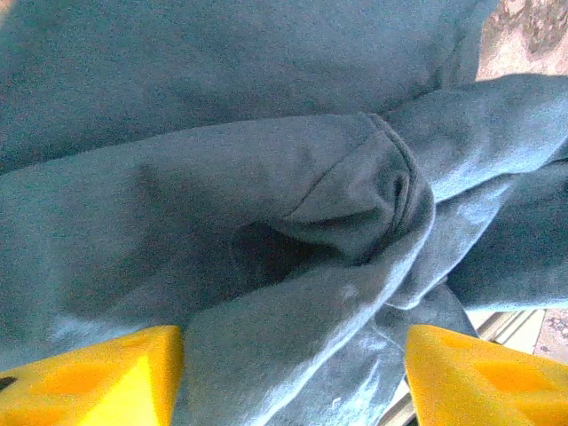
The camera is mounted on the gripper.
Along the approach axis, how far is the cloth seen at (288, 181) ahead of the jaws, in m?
0.026 m from the fingertips.
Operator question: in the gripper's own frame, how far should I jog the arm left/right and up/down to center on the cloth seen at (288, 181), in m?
It's 0.001 m to the left and 0.037 m up.
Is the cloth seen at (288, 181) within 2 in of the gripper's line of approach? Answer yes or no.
Yes.
